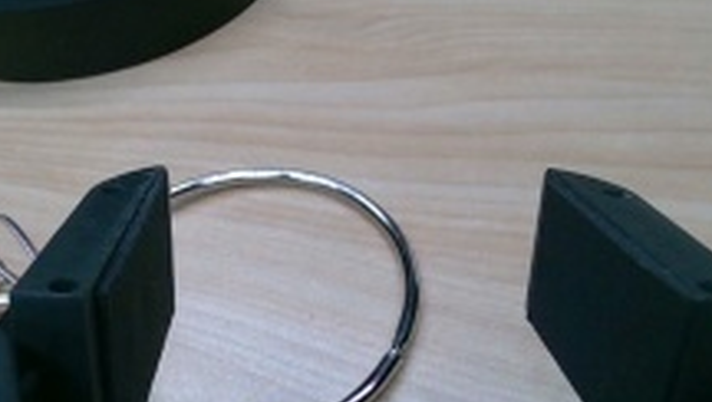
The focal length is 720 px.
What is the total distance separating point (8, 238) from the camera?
0.638 ft

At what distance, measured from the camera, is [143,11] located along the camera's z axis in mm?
241

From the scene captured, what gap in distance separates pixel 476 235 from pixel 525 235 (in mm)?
12

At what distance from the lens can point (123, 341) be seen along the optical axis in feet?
0.253

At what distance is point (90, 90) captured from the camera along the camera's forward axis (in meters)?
0.244

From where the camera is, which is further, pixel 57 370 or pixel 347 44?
pixel 347 44

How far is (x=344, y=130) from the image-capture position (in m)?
0.217

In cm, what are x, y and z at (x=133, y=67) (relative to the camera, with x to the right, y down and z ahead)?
(-8.0, -4.8, 25.2)

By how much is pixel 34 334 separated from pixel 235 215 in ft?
0.408

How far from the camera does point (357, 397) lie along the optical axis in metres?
0.147

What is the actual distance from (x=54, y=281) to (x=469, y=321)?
0.110m

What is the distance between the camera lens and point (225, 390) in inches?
6.09

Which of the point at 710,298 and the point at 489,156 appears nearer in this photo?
the point at 710,298

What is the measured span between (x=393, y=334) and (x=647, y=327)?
8.8 centimetres

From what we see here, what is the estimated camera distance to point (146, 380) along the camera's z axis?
8.8 cm

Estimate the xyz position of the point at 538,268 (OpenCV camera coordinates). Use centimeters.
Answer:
(2.6, 1.0, 10.8)

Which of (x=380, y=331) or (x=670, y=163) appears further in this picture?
(x=670, y=163)
